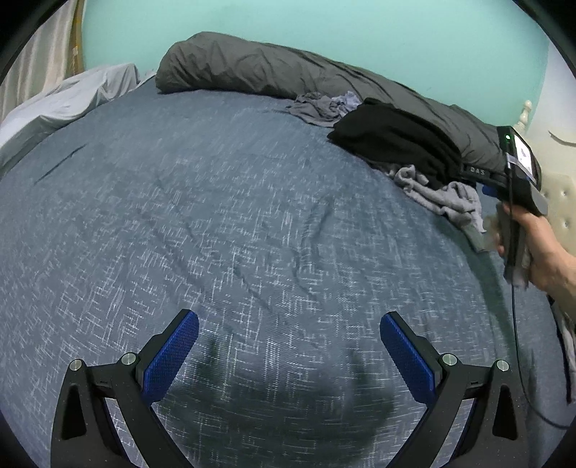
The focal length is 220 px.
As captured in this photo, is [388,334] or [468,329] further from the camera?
[468,329]

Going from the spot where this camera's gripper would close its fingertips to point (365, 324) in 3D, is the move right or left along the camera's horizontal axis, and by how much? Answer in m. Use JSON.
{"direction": "right", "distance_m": 0.069}

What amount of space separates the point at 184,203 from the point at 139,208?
5.8 cm

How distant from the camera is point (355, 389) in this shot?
0.14 metres

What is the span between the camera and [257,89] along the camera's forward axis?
1.920ft

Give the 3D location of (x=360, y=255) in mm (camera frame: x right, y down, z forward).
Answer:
(80, 11, 237)

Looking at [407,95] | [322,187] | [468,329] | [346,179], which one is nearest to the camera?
[468,329]

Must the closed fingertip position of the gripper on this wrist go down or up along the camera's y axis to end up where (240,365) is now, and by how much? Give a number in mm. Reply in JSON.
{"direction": "down", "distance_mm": 53}

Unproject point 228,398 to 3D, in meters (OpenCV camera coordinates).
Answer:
(-0.043, 0.109, 0.126)

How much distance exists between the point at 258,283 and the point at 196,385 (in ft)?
0.33

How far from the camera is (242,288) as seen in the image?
184 mm

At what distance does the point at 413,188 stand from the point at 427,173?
4.6 cm

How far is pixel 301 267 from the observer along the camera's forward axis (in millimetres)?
211

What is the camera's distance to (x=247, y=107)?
0.51 metres

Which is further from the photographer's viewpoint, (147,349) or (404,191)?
(404,191)

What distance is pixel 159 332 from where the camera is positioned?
5.59 inches

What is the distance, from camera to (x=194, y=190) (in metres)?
0.26

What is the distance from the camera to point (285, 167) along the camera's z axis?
327 millimetres

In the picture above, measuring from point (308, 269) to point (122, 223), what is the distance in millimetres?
213

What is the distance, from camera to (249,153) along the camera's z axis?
339 mm

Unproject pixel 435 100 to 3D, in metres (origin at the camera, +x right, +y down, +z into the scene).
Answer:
(0.703, -0.695, 0.717)

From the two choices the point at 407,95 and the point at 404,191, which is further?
the point at 407,95

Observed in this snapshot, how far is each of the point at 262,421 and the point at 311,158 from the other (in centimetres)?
37.2

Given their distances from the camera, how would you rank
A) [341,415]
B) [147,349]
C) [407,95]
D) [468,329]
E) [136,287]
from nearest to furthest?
[147,349] → [341,415] → [136,287] → [468,329] → [407,95]

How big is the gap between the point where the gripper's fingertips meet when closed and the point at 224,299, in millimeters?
69

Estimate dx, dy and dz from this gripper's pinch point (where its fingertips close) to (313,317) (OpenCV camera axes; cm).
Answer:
(2.0, 2.6, 4.9)

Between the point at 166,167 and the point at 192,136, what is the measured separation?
12.1 cm
